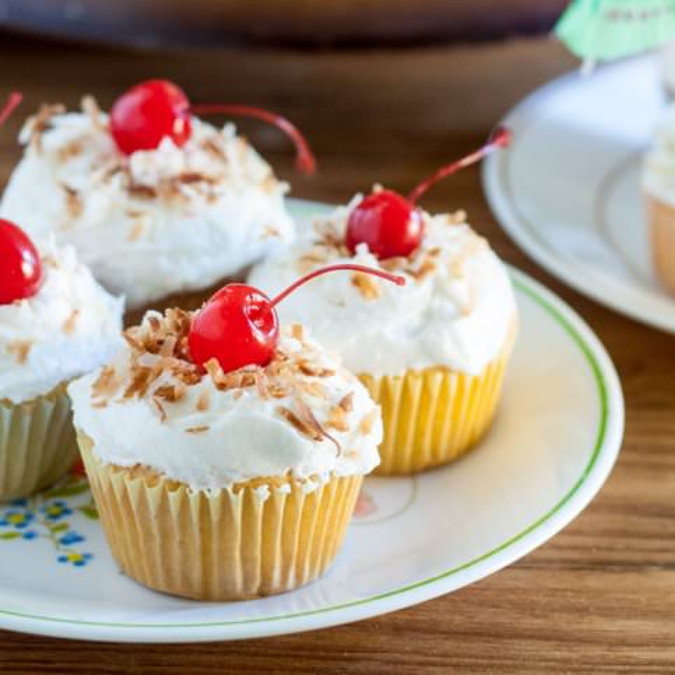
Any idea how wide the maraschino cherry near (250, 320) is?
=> 2.0 centimeters
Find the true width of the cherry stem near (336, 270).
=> 0.2 centimeters
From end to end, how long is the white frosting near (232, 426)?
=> 7.0 centimeters
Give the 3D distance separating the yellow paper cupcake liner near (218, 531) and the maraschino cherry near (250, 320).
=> 5.0 centimeters
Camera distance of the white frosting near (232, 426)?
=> 53.6 centimeters
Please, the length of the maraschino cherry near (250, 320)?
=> 5.0 centimeters
